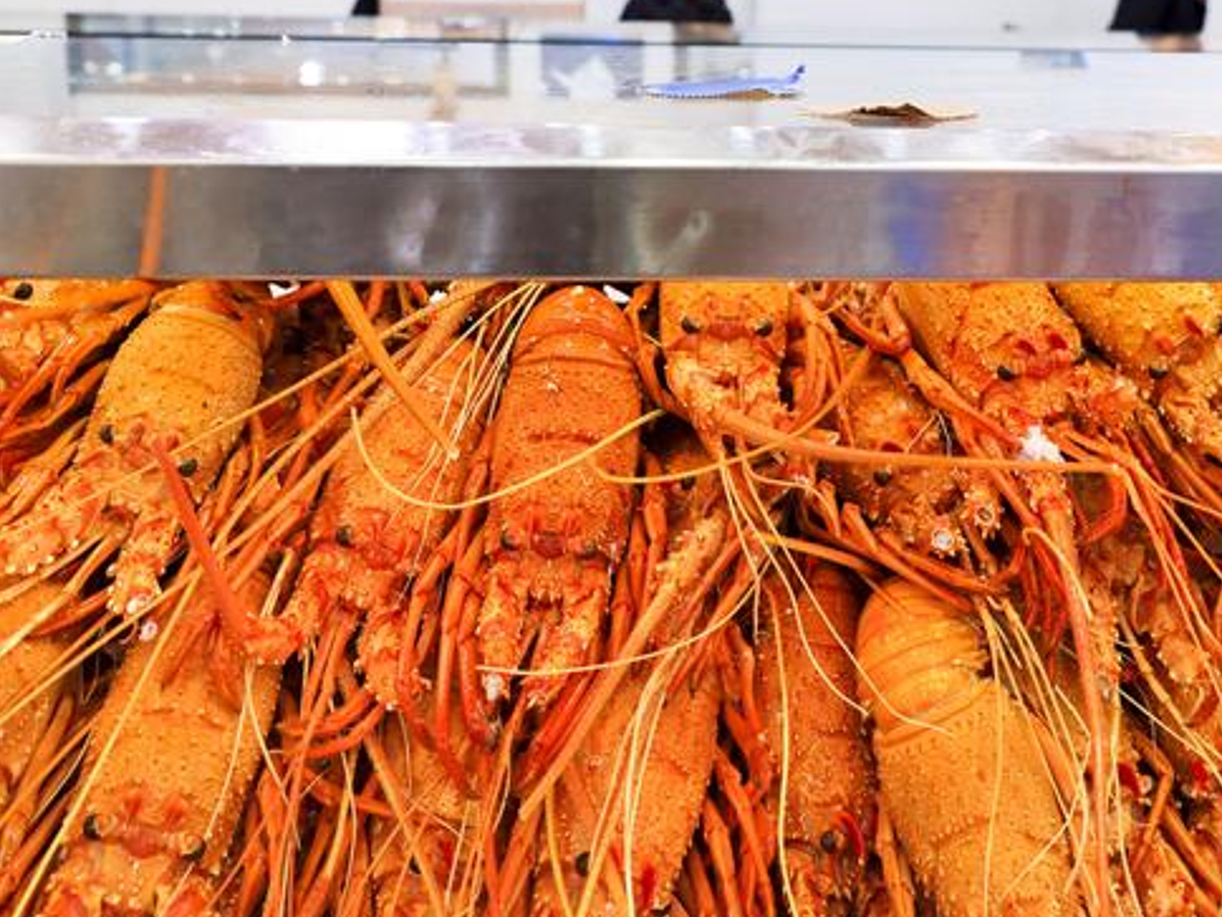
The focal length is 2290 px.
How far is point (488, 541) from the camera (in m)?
1.47
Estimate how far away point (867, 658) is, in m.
1.49
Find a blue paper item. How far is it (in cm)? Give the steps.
Position in the image: (730, 87)
Edge pixels: (642, 89), (799, 84)
Span in pixels = √((799 - 642)² + (89 - 84)²) = 157 px
Actual span ≈ 9.2 cm
Depth = focal length · actual span / span in pixels = 2290 · 9.2 / 157 = 134.2 cm
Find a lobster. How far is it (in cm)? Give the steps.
Position in the image: (559, 491)
Edge pixels: (528, 703), (589, 289)
Span in pixels = √((589 - 528)² + (703 - 289)²) = 418 px
Actual span ≈ 27.4 cm
Depth = focal length · actual span / span in pixels = 2290 · 27.4 / 418 = 150.1 cm
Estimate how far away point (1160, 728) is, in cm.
151.5
